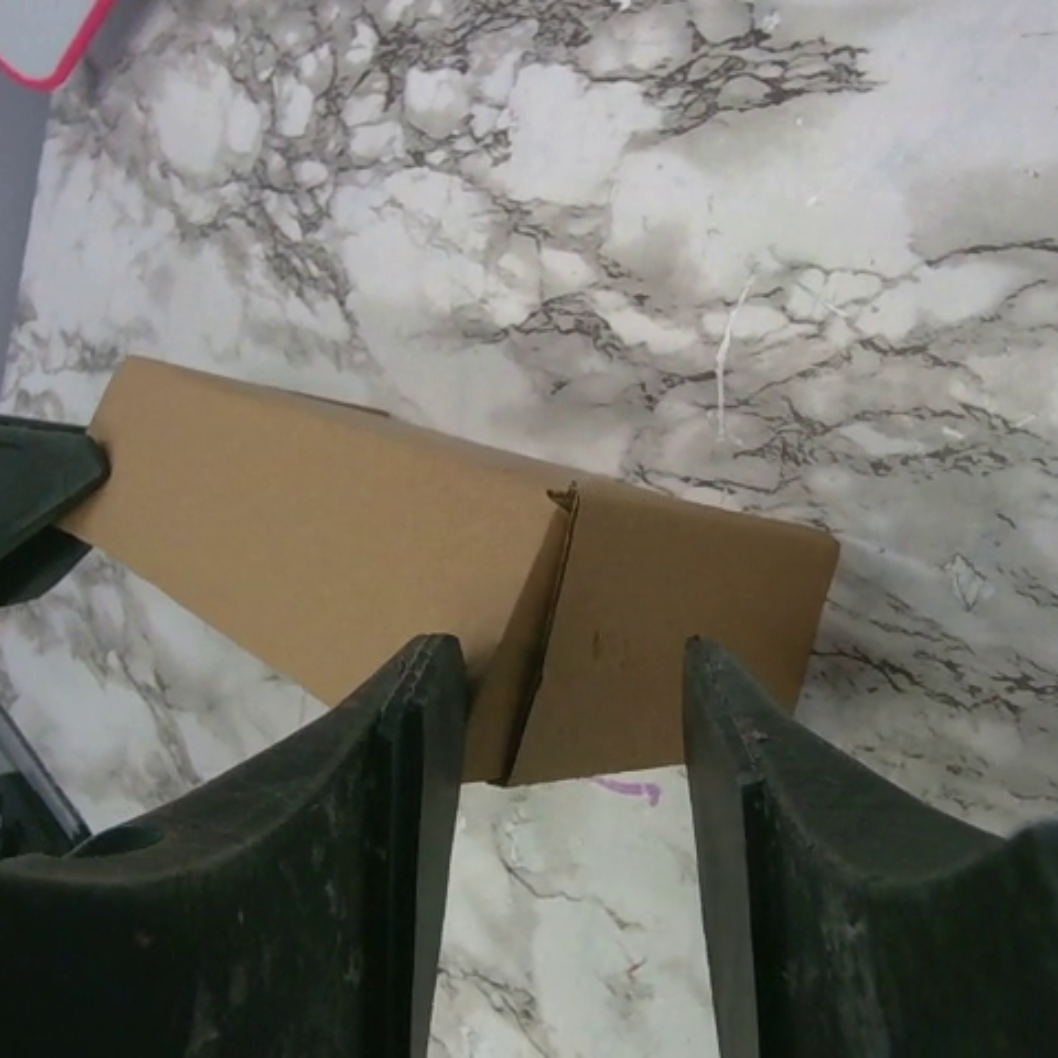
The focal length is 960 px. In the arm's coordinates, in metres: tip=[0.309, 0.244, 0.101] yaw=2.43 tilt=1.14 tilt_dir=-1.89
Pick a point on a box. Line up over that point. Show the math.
Box: pixel (331, 527)
Spot straight below the gripper: (595, 655)
Error right in the image ≈ -0.056 m
Error up in the image ≈ 0.024 m
Image right, in the arm's axes = (cos(yaw), sin(yaw)) = (cos(2.43), sin(2.43)) = (-0.757, 0.653)
Image up, in the arm's axes = (-sin(yaw), cos(yaw)) = (-0.653, -0.757)
Move = error right × image right + error up × image up = -0.056 × (-0.757, 0.653) + 0.024 × (-0.653, -0.757) = (0.027, -0.055) m
Goal = tip + move = (0.309, 0.244) + (0.027, -0.055) = (0.336, 0.189) m
Distance to move = √(0.027² + (-0.055)²) = 0.061 m
Lined up to begin with (within 0.02 m)? 0.061 ≥ 0.02, so no
